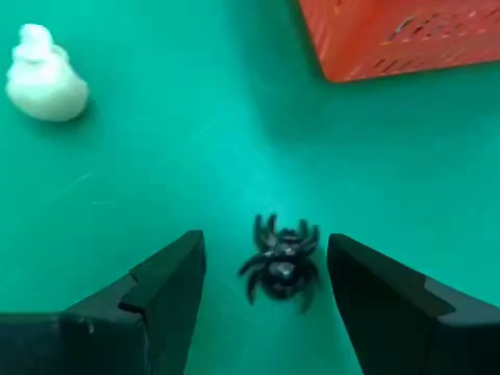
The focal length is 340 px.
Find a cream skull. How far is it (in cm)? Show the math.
Position in the image: (47, 77)
Edge pixels: (12, 101), (67, 57)
Span in pixels = sqrt((67 - 12)^2 + (101 - 57)^2) = 70 px
Real span ≈ 2.3 cm
Depth = focal length * real span / span in pixels = 340 * 2.3 / 70 = 11.2 cm
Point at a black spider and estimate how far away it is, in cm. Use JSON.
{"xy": [282, 261], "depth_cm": 11.5}
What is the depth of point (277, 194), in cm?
12.4
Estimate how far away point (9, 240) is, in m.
0.108
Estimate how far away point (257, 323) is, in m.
0.110
